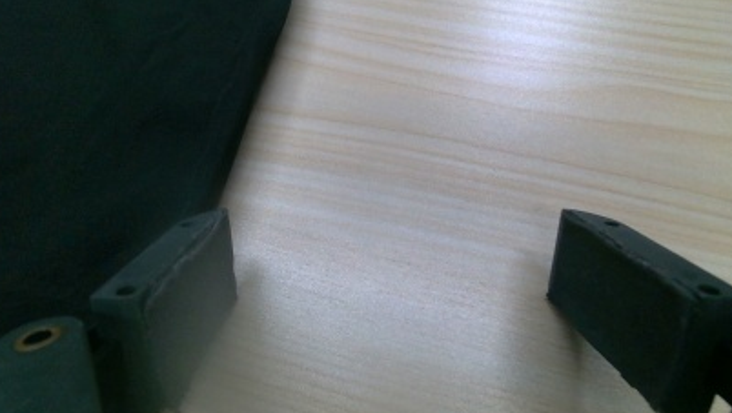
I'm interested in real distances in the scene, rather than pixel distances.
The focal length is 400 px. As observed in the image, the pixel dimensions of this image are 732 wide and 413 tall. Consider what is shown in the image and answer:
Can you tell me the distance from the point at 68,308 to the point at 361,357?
8.7 centimetres

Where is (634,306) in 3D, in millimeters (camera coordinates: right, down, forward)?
(51, 19, 75)

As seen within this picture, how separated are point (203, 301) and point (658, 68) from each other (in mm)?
181

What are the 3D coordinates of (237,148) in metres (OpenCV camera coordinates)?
(-0.048, -0.022, 0.148)

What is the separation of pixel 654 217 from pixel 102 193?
186mm

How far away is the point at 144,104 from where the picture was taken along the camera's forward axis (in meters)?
0.156

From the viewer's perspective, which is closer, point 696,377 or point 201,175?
point 696,377

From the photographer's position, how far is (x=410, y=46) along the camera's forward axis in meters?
0.163

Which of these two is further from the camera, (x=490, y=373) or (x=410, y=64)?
(x=410, y=64)

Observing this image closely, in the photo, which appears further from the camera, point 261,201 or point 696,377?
point 261,201

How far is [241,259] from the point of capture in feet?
0.436

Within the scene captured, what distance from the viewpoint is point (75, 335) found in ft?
0.196

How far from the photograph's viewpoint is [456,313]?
0.120 m

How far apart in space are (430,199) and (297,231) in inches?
1.85

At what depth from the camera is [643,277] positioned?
73 millimetres

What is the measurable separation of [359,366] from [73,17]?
0.192 metres

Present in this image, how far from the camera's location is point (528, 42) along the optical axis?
163 mm

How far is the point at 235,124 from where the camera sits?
5.86 inches

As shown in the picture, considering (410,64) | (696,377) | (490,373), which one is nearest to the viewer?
(696,377)

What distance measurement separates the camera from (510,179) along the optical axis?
0.140 meters

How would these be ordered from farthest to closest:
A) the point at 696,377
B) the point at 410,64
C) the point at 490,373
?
1. the point at 410,64
2. the point at 490,373
3. the point at 696,377

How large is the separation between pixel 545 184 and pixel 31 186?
0.614 ft

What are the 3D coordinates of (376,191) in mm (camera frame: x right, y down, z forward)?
(3, -5, 139)
